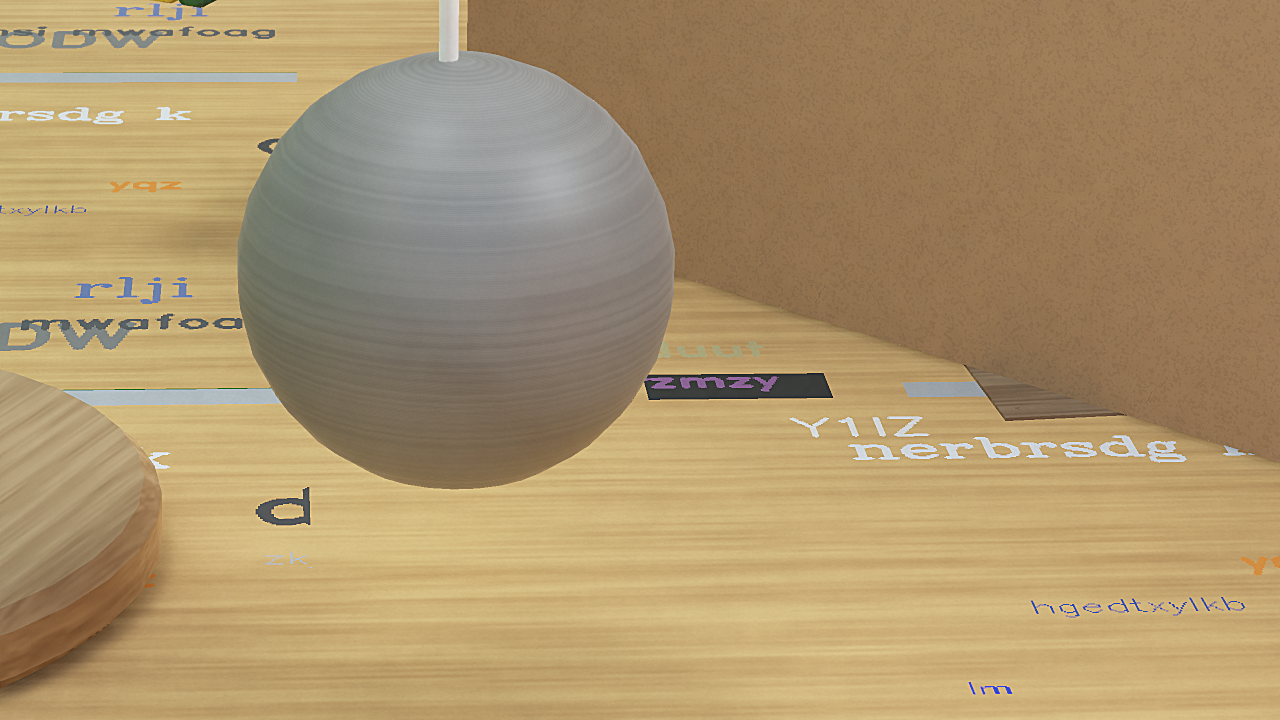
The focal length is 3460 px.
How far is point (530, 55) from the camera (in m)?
0.753
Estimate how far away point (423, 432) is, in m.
0.505
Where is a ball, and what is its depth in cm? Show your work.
Location: (455, 270)
Opposite edges: (238, 269), (673, 269)
Size in the image = 673 - 238 = 435 px
True size ≈ 6.5 cm
Distance from the camera = focal length * true size / size in the image = 3460 * 6.5 / 435 = 51.7 cm
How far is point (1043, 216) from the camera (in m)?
0.678
